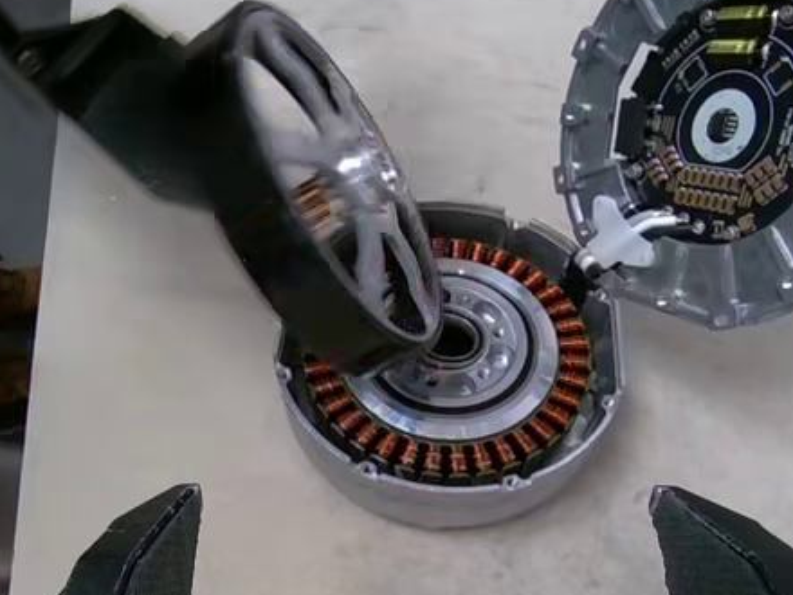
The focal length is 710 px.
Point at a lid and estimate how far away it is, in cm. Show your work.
Location: (341, 265)
Endpoints: (215, 24), (401, 360)
Span in pixels = sqrt((401 - 215)^2 + (360 - 24)^2) = 384 px
Physical span ≈ 7.4 cm
Distance from the camera = focal length * physical span / span in pixels = 710 * 7.4 / 384 = 13.7 cm
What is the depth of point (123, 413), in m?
0.204
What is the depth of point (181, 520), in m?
0.097
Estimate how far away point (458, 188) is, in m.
0.247
